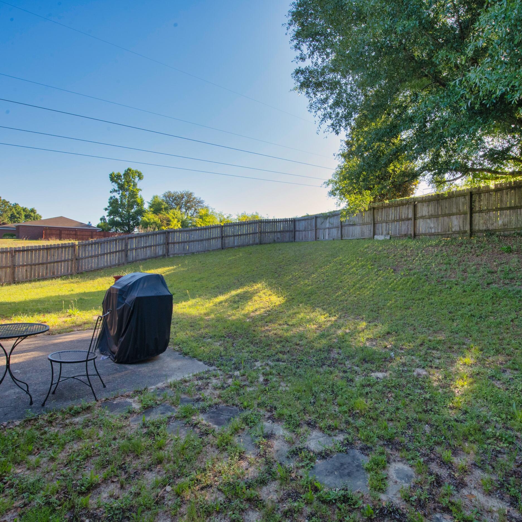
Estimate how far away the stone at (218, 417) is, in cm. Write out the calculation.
Edge pixels: (201, 417), (240, 410)
True span ≈ 36.4 cm
Span in pixels = √((240 − 201)² + (417 − 410)²) = 40 px
Focal length ≈ 300 px
Distance from the camera = focal length × true span / span in pixels = 300 × 36.4 / 40 = 273.0 cm
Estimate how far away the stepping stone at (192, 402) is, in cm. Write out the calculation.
Edge pixels: (179, 400), (203, 402)
True span ≈ 23.6 cm
Span in pixels = √((203 − 179)² + (402 − 400)²) = 24 px
Distance from the camera = focal length × true span / span in pixels = 300 × 23.6 / 24 = 295.0 cm
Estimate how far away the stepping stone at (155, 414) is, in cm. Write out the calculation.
Edge pixels: (129, 420), (174, 407)
True span ≈ 42.5 cm
Span in pixels = √((174 − 129)² + (420 − 407)²) = 47 px
Distance from the camera = focal length × true span / span in pixels = 300 × 42.5 / 47 = 271.3 cm
